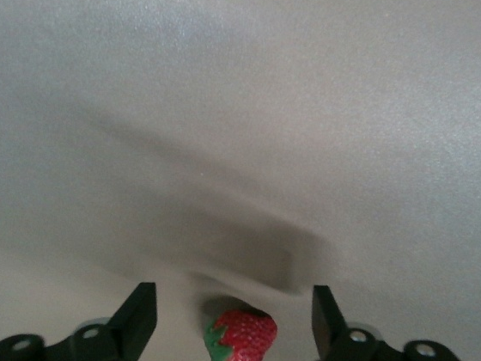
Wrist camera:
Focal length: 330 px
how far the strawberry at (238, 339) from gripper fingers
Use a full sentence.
The distance separating the strawberry at (238, 339) from the fingertips is 0.014 m.

